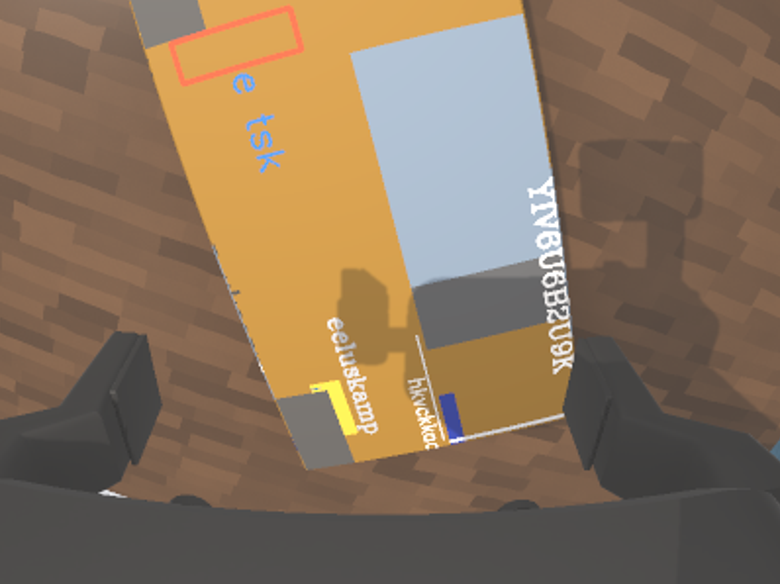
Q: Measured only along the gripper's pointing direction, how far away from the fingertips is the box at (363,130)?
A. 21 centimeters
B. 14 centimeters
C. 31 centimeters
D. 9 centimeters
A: D. 9 centimeters
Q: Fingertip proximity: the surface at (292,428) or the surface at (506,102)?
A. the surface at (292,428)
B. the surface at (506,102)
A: B. the surface at (506,102)
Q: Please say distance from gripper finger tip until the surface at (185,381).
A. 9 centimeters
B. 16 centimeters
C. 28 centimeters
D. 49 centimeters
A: B. 16 centimeters
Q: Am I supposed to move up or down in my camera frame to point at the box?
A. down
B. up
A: B. up
